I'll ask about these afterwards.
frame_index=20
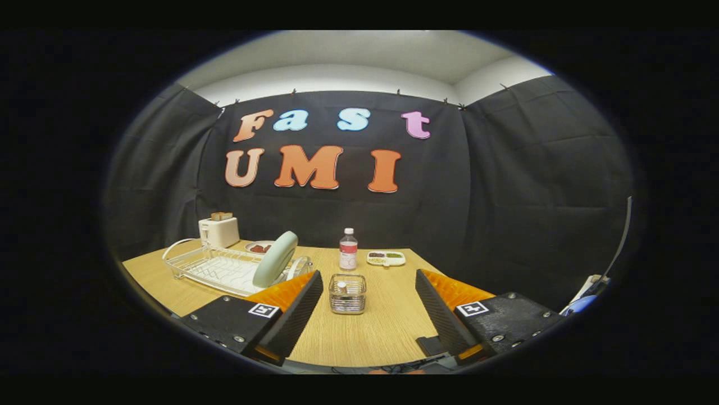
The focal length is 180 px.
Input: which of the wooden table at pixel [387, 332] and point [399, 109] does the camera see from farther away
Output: point [399, 109]
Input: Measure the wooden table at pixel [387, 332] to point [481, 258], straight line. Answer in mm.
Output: approx. 806 millimetres
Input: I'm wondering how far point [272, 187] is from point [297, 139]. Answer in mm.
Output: approx. 320 millimetres
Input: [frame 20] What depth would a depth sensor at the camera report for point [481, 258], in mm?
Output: approx. 824 millimetres
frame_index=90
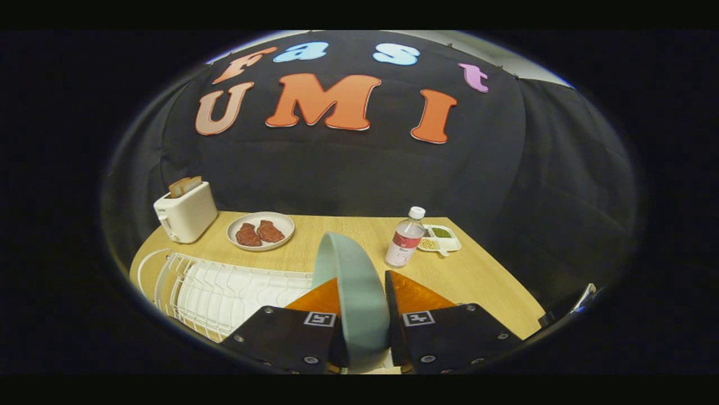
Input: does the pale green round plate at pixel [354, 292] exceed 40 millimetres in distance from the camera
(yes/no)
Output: yes
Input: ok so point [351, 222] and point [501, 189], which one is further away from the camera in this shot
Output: point [501, 189]
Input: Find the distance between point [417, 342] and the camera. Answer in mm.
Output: approx. 49 millimetres
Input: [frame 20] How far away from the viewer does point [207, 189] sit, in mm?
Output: approx. 823 millimetres
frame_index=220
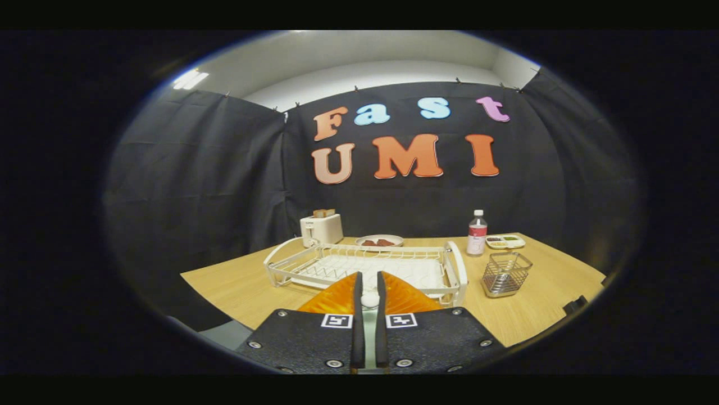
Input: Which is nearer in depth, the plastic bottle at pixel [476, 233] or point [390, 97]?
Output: the plastic bottle at pixel [476, 233]
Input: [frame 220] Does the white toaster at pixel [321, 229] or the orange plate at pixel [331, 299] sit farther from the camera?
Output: the white toaster
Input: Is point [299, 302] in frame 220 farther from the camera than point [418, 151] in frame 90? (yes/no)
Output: no
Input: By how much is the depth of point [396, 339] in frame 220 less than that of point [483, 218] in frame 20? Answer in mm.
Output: 787 millimetres
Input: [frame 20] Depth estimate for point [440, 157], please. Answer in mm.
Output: approx. 919 millimetres
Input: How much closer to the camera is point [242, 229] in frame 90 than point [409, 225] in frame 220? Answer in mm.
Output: 460 millimetres
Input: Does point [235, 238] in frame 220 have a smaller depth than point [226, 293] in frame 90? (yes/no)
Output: no
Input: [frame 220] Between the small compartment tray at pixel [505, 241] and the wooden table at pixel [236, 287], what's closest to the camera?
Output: the wooden table
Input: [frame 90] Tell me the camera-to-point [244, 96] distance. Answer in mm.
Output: approx. 412 millimetres
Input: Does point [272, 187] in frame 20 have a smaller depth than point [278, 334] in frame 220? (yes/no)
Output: no
